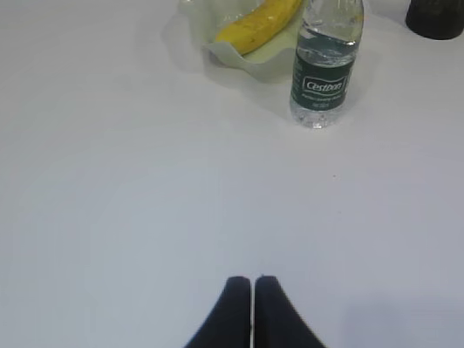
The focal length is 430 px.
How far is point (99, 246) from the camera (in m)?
0.390
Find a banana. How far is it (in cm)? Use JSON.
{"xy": [257, 26], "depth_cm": 54.3}
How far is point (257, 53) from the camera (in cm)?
55.9
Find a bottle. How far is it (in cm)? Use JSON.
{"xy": [329, 37], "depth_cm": 40.4}
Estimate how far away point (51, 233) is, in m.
0.398
